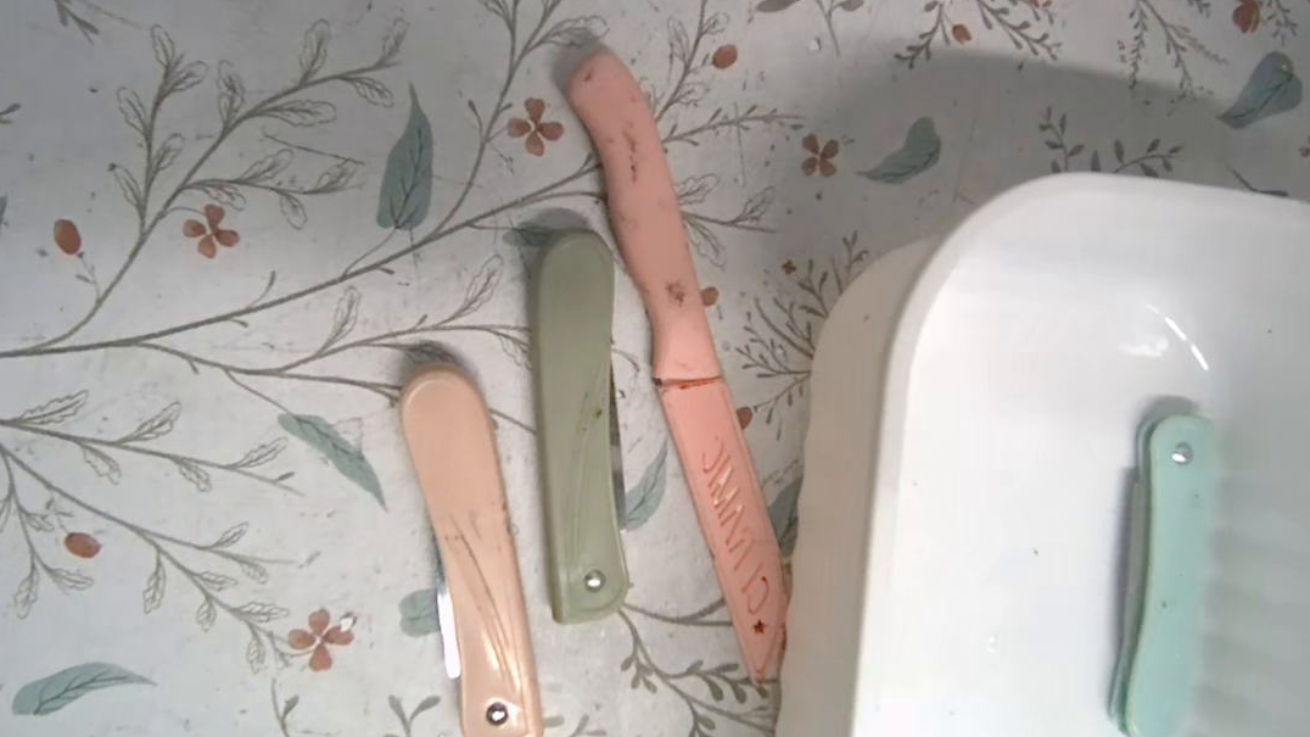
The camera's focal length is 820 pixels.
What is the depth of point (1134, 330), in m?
0.259
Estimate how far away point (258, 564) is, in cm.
21.5
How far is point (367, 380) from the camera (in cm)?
21.9
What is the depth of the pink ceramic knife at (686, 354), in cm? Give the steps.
Real span ≈ 16.8 cm
Edge pixels: (594, 51), (779, 655)
Span in pixels = √((779 - 594)² + (655 - 51)²) = 632 px
Distance = focal length · real span / span in pixels = 820 · 16.8 / 632 = 21.8 cm
